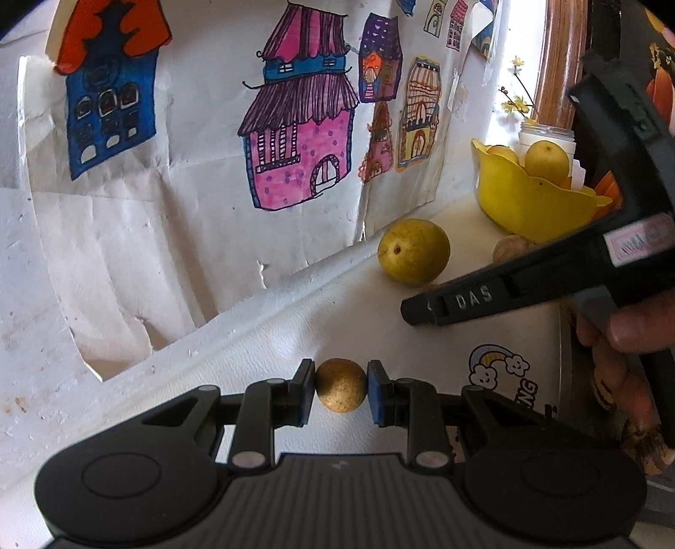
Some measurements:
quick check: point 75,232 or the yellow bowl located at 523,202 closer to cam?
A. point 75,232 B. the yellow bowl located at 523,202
A
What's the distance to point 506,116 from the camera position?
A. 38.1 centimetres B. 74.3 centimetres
A
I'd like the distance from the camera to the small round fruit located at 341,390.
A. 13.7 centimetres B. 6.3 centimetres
A
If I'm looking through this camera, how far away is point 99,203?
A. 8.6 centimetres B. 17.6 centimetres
A
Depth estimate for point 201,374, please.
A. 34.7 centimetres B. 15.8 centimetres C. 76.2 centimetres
B
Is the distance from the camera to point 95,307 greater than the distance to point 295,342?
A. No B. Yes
A
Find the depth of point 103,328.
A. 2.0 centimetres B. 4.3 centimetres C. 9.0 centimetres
C
